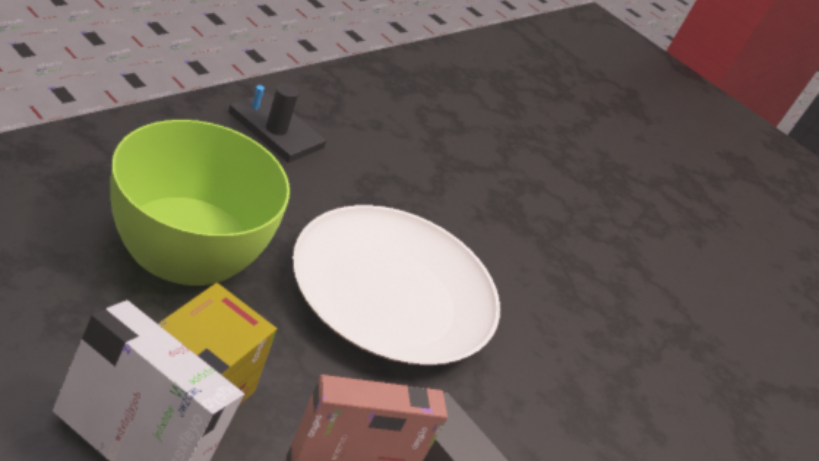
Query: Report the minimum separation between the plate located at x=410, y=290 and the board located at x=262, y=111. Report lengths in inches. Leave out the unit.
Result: 5
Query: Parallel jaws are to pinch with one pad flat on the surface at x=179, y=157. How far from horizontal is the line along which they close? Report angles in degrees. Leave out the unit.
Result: 12
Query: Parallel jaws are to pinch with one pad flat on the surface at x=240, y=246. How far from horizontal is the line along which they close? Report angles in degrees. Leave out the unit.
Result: 4
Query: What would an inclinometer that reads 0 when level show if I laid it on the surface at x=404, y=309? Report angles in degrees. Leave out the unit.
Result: 0
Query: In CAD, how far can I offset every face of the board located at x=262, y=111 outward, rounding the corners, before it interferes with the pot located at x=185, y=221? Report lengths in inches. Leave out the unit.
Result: 5
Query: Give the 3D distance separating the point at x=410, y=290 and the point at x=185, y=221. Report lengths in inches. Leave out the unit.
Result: 10
